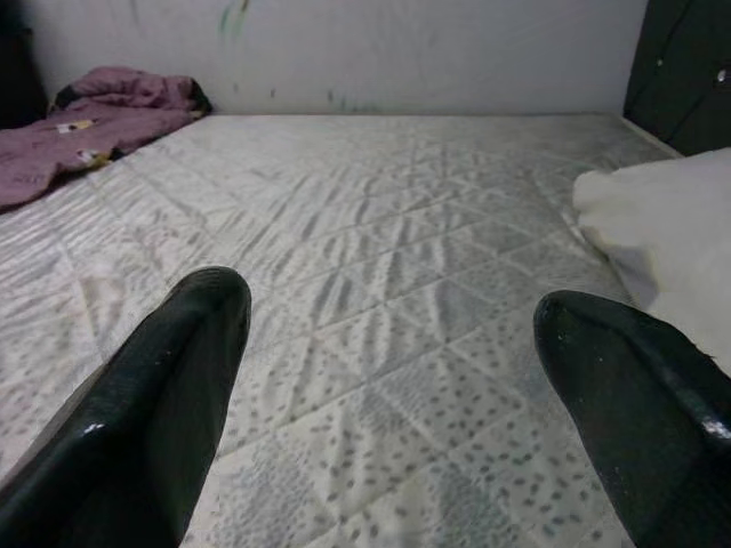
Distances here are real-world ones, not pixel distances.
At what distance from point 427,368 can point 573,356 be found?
14.75 inches

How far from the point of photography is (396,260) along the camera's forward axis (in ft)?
2.093

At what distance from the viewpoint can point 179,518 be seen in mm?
72

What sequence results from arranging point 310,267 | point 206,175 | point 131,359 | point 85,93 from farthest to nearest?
point 85,93 → point 206,175 → point 310,267 → point 131,359

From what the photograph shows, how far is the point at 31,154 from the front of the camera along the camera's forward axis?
3.532 ft

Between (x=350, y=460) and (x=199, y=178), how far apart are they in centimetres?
76.7

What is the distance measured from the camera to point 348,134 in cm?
122.5

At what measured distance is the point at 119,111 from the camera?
54.39 inches

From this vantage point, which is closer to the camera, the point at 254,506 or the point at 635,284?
the point at 254,506

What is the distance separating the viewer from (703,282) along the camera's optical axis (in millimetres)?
404

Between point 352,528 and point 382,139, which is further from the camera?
point 382,139

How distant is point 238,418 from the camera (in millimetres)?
405

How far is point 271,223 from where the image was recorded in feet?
2.478

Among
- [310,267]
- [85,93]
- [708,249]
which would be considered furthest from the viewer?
[85,93]

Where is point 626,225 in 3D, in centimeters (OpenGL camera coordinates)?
(31.2, 5.8, -55.6)

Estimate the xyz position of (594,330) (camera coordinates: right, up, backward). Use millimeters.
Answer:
(39, -10, -80)

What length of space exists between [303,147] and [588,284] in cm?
77.2

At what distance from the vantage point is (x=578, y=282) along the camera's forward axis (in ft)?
1.910

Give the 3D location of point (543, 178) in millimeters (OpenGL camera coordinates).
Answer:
(343, 186, -906)

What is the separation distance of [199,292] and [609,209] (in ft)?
2.105

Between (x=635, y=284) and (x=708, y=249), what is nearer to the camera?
(x=708, y=249)

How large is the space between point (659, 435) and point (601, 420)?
1.4 cm

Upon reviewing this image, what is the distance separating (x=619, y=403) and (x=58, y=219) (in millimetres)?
938
